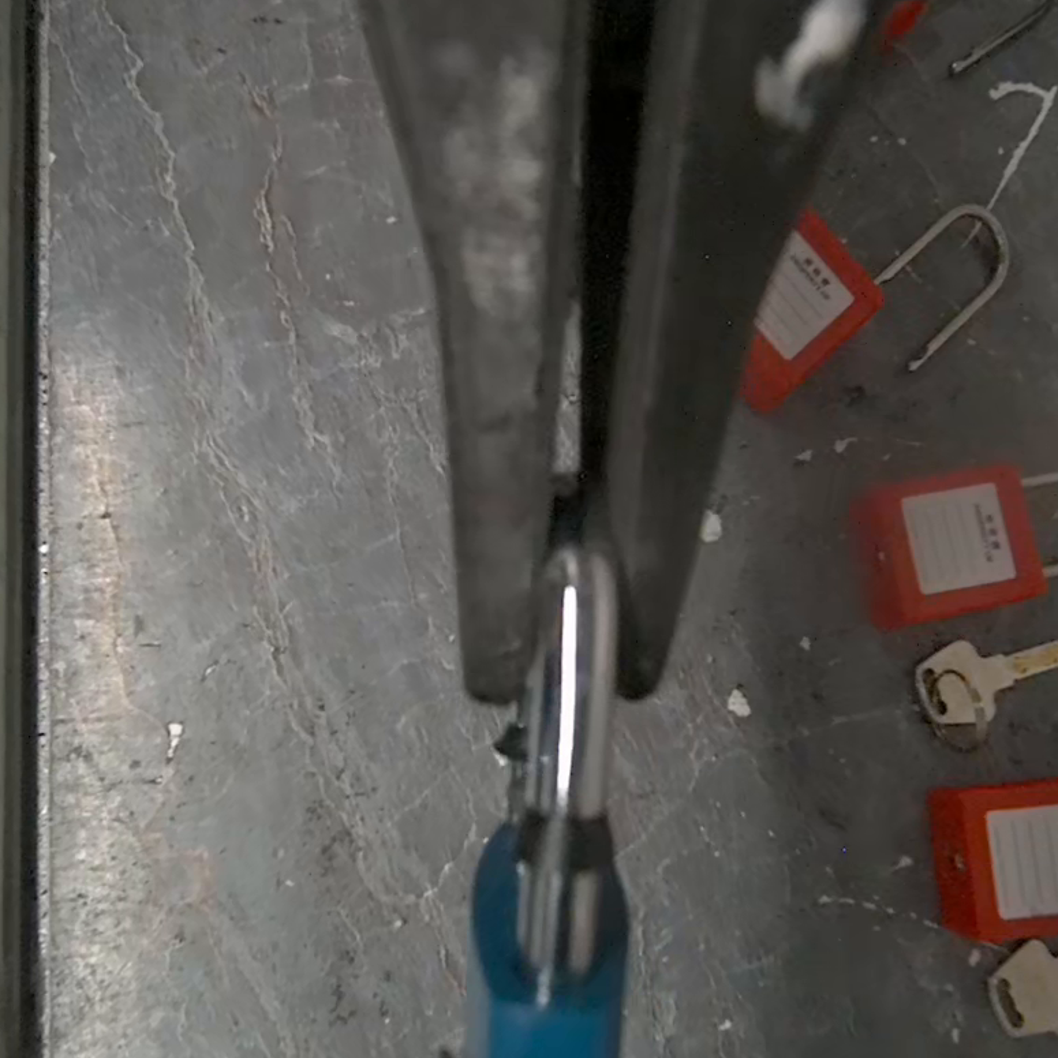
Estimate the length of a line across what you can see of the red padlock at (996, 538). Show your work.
Real span ~ 3.8 cm
Opposite edges: (982, 467), (1009, 602)
Apparent span = sqrt((1009 - 982)**2 + (602 - 467)**2) = 138 px
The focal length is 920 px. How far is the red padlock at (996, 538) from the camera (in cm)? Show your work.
Depth = focal length * real span / apparent span = 920 * 3.8 / 138 = 25.3 cm
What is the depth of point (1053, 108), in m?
0.32
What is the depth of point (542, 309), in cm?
6.7
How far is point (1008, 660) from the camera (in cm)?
28.3
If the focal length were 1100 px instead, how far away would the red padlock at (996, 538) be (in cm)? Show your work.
Depth = focal length * real span / apparent span = 1100 * 3.8 / 138 = 30.3 cm
